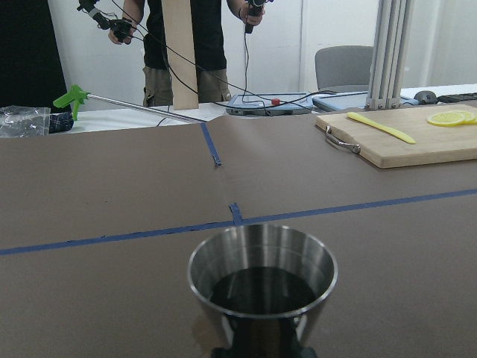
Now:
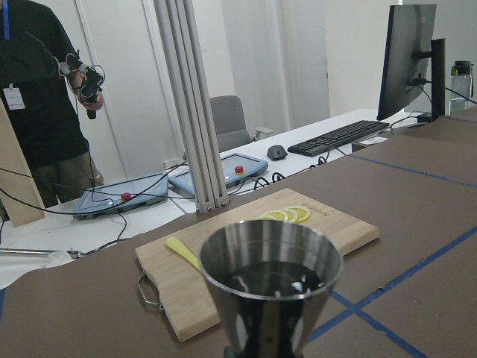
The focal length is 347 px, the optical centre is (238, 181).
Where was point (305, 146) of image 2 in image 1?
[460, 97]
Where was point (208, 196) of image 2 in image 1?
[382, 94]
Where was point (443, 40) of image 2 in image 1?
out of view
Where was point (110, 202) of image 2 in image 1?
[261, 104]
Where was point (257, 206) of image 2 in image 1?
[434, 109]
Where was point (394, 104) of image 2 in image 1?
out of view
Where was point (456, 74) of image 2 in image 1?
out of view
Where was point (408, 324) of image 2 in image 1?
out of view
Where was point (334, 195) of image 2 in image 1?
out of view
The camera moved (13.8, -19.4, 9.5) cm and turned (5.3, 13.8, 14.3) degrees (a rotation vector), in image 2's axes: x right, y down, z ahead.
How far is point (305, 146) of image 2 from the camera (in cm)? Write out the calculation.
Same point in image 1: (460, 97)
Lens distortion: small
With the camera's turn undone = (460, 97) rotated by (-5.3, -13.8, -14.3) degrees = (334, 101)
Shift in y = 101 - 146 = -45 px
Pixels from centre = 101 - 181 = -80 px
Depth = (focal length × move down - pixels from centre × move ahead) / shift = (347 × (-19.4) - (-80) × 9.5) / (-45) = (-6731.8 - (-760)) / (-45) = -5971.8 / (-45) = 132.7 cm
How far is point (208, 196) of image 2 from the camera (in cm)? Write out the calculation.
Same point in image 1: (382, 94)
Lens distortion: small
With the camera's turn undone = (382, 94) rotated by (-5.3, -13.8, -14.3) degrees = (271, 111)
Shift in y = 111 - 196 = -85 px
Pixels from centre = 111 - 181 = -70 px
Depth = (focal length × move down - pixels from centre × move ahead) / shift = (347 × (-19.4) - (-70) × 9.5) / (-85) = (-6731.8 - (-665)) / (-85) = -6066.8 / (-85) = 71.4 cm
